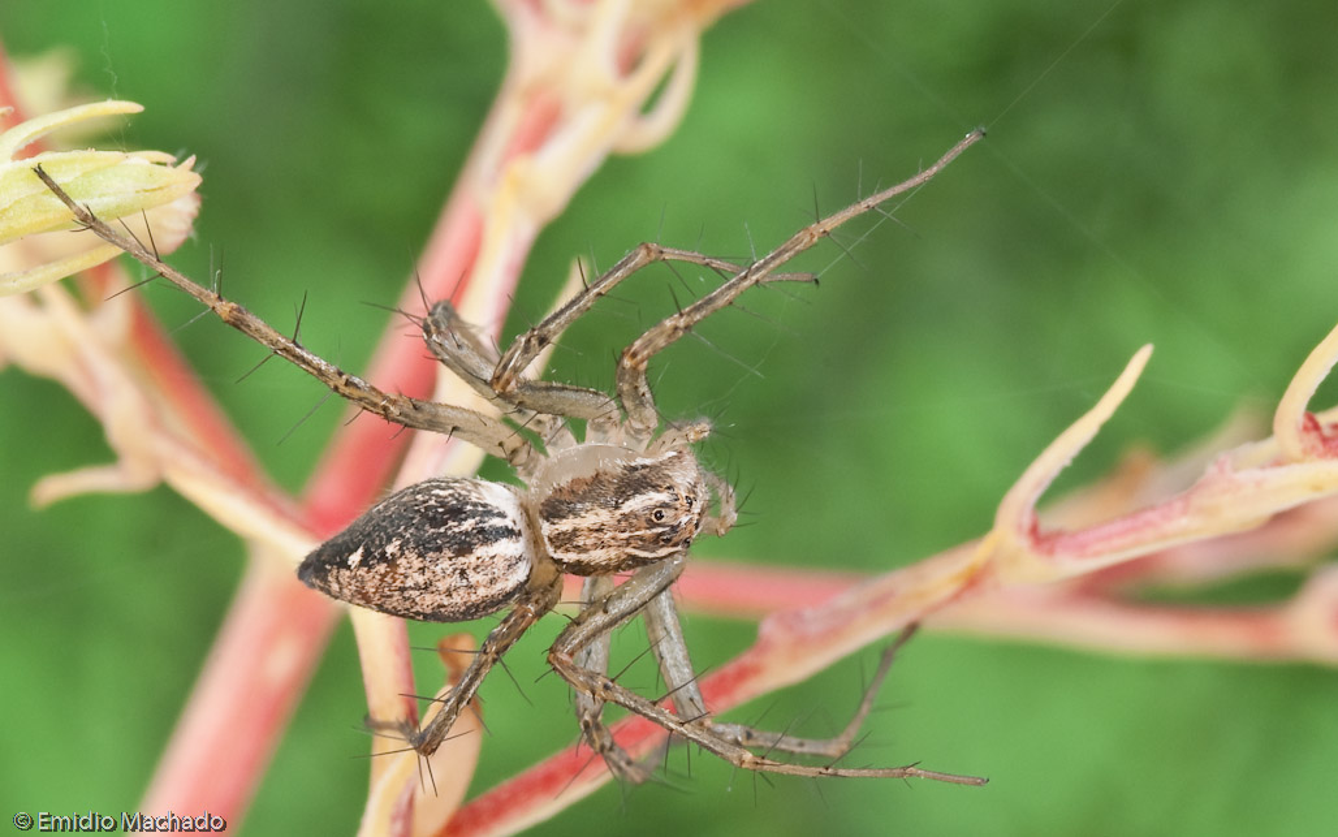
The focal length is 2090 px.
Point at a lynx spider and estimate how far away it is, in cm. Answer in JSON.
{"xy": [557, 507], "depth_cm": 3.3}
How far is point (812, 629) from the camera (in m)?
0.030
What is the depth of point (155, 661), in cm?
4.0
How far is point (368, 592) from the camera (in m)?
0.029
